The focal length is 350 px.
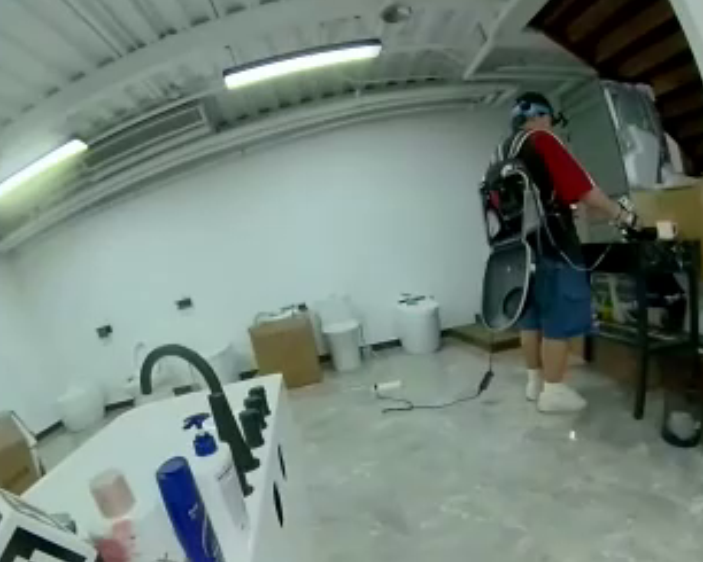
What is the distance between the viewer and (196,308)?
148.53 inches

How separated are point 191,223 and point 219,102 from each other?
4.414 feet

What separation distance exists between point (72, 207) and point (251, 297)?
7.584ft

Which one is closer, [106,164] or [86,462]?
[86,462]

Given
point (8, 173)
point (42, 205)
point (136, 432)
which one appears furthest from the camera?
point (42, 205)

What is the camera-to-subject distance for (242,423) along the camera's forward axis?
75.2cm

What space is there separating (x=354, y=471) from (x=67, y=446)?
311.4 cm

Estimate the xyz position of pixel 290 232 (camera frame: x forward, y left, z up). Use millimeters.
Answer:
(3995, 664, 553)

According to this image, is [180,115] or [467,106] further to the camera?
[467,106]

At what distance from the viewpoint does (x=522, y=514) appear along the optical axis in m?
1.076

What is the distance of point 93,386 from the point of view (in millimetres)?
3263

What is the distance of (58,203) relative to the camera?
321.7cm

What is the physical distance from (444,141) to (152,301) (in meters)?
3.898

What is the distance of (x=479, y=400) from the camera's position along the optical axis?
2200mm

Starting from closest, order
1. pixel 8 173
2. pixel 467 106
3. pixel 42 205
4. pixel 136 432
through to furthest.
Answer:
pixel 136 432
pixel 8 173
pixel 42 205
pixel 467 106

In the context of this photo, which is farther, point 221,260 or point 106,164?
point 221,260

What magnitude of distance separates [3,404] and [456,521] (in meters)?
4.553

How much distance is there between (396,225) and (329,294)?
1.095 meters

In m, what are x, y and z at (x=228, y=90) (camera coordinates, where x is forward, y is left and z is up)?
(3.399, 1.120, 1.989)

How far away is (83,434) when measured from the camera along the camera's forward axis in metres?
2.780

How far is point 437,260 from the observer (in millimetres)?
4278

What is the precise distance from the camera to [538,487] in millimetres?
1222

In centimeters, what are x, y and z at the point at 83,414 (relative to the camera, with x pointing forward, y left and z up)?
(299.2, 303.5, -136.6)
